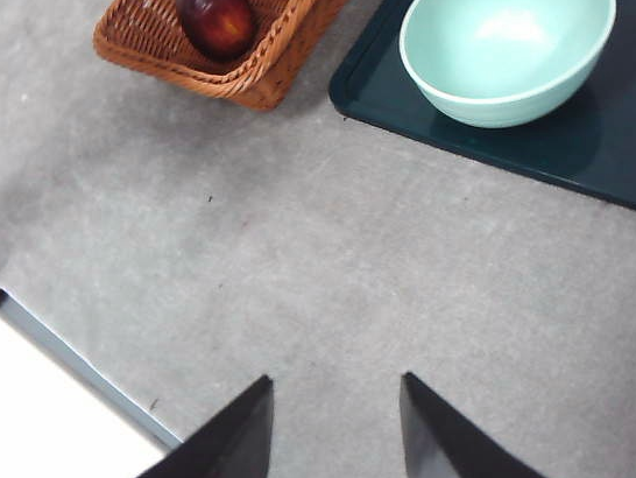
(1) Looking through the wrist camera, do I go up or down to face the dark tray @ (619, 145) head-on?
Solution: Up.
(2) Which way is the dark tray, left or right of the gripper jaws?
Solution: Right.
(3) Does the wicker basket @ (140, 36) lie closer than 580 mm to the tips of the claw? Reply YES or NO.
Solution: YES.
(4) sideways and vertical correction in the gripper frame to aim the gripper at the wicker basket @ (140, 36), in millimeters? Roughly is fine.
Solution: 171 mm left, 92 mm up.
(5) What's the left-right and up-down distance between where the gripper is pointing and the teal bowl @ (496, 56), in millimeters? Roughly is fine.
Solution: 112 mm right, 75 mm up.
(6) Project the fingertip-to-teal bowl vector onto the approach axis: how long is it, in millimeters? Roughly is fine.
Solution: About 289 mm.
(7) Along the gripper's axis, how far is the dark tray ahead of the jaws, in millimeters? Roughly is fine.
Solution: About 212 mm.
